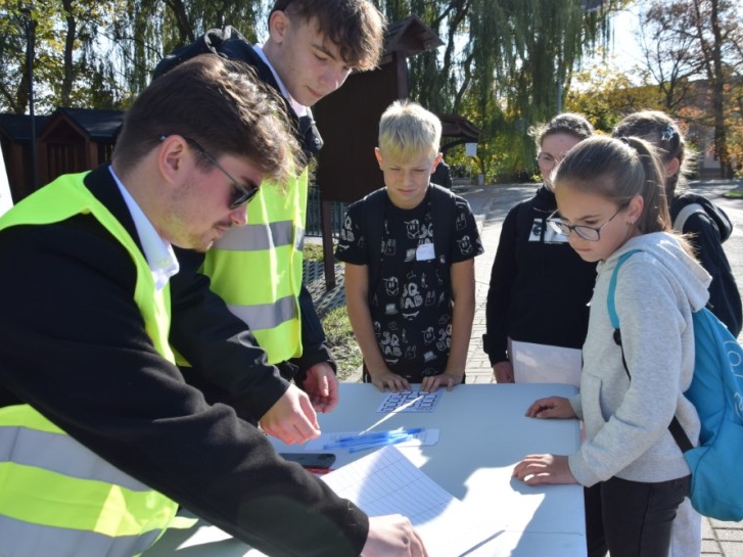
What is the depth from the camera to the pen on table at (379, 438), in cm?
175.8
